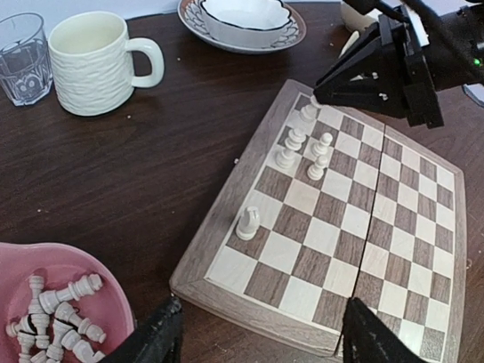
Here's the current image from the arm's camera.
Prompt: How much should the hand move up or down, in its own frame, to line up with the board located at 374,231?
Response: down 9.3 cm

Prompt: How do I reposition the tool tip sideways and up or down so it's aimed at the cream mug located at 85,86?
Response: left 18.6 cm, up 4.4 cm

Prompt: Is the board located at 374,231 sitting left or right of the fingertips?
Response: right

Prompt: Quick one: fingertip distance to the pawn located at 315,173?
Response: 20.9 cm

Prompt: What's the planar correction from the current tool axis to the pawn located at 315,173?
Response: right 5.1 cm, down 4.8 cm

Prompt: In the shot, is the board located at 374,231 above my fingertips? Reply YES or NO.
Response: YES

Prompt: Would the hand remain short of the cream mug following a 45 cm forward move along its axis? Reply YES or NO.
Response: NO

